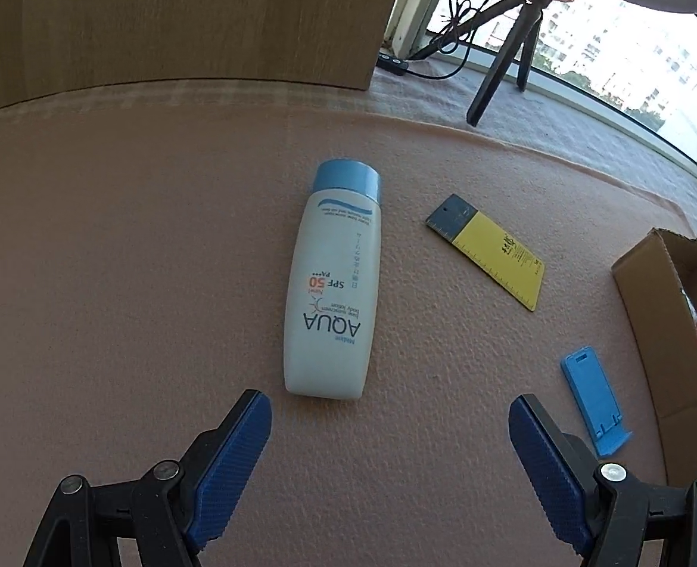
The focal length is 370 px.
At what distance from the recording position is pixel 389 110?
0.32 metres

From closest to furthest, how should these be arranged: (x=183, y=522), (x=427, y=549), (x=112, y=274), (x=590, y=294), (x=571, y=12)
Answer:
(x=183, y=522), (x=427, y=549), (x=112, y=274), (x=590, y=294), (x=571, y=12)

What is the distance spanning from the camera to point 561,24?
1.258ft

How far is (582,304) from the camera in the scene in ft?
0.80

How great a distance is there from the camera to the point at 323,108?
0.30 m

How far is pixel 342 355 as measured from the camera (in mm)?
165

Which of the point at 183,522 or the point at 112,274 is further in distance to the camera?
the point at 112,274

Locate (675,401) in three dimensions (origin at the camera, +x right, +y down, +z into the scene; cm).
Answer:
(24.8, 9.1, 18.7)

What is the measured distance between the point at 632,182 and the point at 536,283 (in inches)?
13.83

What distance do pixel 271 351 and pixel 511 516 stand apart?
15.7 centimetres

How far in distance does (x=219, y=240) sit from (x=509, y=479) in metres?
0.21

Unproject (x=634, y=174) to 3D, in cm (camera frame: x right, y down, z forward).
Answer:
(43.6, -17.6, 42.2)

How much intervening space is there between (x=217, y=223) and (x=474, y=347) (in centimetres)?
17.1

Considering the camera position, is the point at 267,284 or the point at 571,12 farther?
the point at 571,12

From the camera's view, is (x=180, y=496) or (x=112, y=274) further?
(x=112, y=274)

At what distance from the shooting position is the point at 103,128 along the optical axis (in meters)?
0.24

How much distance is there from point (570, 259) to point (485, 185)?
0.318ft

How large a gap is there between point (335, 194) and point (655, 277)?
0.26 metres

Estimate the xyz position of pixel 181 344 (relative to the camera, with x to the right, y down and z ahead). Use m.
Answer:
(-0.086, 0.030, 0.172)

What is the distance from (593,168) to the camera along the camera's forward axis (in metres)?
0.37

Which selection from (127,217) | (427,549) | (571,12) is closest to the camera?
(427,549)

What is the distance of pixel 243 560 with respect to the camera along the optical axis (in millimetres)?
126

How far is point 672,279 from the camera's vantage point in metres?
0.20
